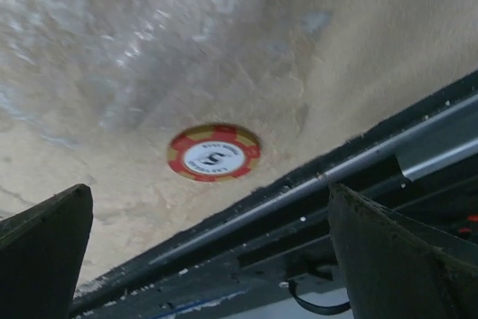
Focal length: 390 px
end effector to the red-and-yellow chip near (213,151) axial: 0.024 metres
